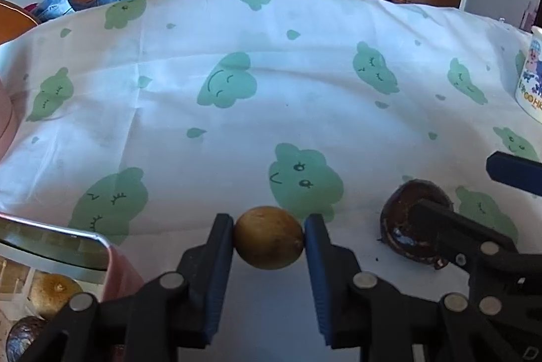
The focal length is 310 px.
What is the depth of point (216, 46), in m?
0.267
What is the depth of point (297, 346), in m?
0.111
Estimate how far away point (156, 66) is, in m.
0.253
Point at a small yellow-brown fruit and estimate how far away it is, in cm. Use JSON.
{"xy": [267, 238], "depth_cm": 10.8}
